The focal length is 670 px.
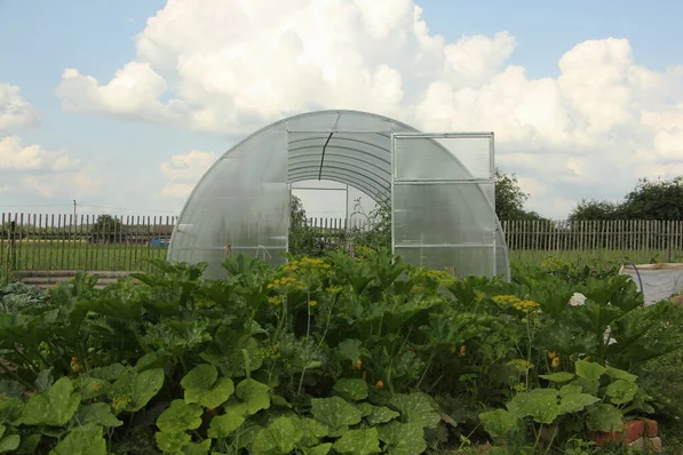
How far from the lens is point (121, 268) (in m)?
14.5

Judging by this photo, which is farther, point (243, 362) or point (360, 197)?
point (360, 197)

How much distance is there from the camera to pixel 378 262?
378 cm

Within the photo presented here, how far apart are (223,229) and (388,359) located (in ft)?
20.6

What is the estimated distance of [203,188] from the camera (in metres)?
9.32

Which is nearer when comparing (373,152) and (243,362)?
(243,362)

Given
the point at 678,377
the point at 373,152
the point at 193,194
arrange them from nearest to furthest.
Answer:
the point at 678,377
the point at 193,194
the point at 373,152

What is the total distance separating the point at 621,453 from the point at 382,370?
1223 millimetres

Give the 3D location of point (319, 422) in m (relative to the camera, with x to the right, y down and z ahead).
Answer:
(-0.09, 0.85, 2.92)

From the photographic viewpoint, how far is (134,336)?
318 cm

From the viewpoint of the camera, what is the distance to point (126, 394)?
9.24 feet

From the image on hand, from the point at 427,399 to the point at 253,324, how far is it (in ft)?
2.92

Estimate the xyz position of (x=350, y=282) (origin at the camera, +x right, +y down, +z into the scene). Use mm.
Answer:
(49, 296, 3588)

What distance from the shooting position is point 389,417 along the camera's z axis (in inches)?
116

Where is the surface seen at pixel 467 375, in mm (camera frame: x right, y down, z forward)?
(644, 758, 3439)

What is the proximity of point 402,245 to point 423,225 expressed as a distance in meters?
0.39

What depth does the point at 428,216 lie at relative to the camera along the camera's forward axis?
9.00 m

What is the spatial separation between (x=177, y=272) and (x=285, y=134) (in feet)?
19.6

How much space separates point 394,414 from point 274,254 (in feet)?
20.8

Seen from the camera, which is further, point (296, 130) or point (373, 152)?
point (373, 152)

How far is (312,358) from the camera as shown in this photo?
3.05 meters

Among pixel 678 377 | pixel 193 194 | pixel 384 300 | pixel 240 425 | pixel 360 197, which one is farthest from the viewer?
pixel 360 197

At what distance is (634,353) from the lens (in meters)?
3.63
